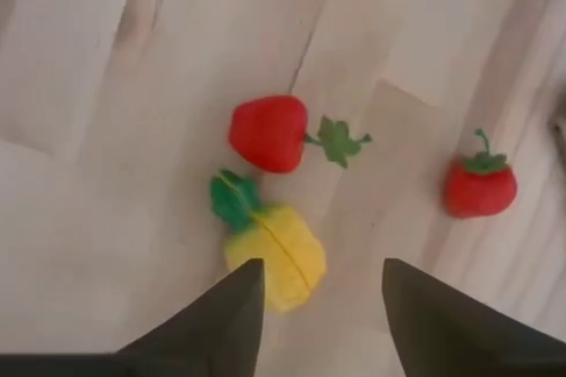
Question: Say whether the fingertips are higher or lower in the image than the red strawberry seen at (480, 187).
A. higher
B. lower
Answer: B.

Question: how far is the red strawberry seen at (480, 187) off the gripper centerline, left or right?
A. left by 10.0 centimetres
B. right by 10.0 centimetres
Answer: B.

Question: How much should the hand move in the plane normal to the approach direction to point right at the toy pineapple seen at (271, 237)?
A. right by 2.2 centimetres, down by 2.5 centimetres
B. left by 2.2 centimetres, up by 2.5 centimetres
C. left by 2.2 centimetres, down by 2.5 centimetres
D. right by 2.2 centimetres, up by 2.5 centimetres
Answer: C.

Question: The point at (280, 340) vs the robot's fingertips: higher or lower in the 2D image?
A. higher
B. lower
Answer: B.

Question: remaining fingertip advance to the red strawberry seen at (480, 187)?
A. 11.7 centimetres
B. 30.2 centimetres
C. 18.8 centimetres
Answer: A.

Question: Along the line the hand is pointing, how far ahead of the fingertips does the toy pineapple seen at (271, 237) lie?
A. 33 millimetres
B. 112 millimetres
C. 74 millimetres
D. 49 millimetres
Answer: C.

